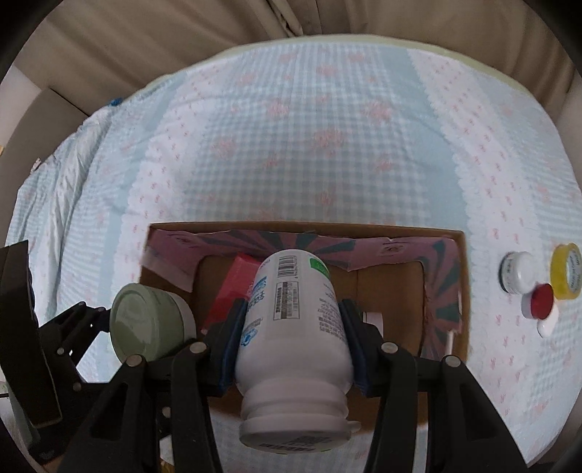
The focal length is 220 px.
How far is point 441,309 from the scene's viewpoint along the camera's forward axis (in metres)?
0.172

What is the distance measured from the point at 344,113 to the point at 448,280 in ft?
0.949

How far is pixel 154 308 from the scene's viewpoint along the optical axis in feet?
0.402

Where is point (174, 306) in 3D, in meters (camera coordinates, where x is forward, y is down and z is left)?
(0.145, 0.044, 0.087)

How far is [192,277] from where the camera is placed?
27.3 cm

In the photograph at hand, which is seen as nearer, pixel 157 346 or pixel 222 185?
pixel 157 346

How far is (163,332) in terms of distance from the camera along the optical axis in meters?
0.119

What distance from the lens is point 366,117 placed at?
0.969 feet

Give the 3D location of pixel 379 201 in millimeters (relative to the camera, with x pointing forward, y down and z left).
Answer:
(263, -58, -112)

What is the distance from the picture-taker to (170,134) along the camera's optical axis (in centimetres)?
39.0

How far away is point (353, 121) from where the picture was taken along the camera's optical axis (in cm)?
29.8

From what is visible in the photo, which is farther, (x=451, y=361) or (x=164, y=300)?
(x=164, y=300)

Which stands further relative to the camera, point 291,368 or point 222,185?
point 222,185

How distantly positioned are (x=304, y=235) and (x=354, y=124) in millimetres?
227

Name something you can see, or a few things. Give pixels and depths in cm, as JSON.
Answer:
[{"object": "white bottle", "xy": [293, 320], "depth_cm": 8.4}]

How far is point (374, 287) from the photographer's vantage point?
23.9 centimetres

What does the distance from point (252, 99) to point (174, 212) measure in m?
0.259

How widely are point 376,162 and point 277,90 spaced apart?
0.246m
